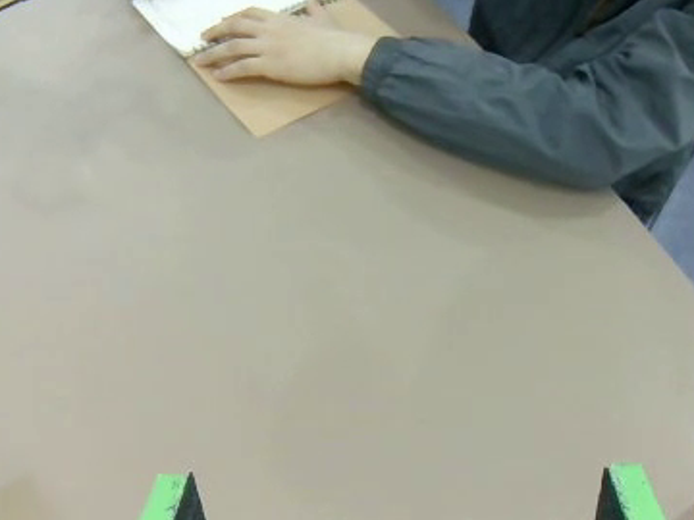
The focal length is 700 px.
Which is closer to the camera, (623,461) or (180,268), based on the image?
(623,461)

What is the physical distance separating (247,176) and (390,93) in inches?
5.81

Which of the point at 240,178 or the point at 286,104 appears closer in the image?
the point at 240,178

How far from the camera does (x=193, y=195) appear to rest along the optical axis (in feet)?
1.985

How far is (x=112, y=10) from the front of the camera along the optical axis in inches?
29.73

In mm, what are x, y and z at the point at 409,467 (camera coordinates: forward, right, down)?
(475, 43, 145)

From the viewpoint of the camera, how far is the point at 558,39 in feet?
2.432

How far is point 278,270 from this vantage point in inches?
22.18

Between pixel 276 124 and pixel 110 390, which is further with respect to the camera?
pixel 276 124

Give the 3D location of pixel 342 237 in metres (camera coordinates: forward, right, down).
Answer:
(0.582, -0.004, -0.018)

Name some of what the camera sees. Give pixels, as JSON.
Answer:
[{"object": "notebook", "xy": [238, 0]}]

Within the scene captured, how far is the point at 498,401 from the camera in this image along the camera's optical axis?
50.4 centimetres

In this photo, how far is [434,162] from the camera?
0.632 metres

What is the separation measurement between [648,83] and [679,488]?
1.100 ft

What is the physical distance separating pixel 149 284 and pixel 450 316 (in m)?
0.243

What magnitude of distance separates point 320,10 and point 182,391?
0.463m

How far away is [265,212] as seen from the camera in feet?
1.953

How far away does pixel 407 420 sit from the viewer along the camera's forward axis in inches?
19.47
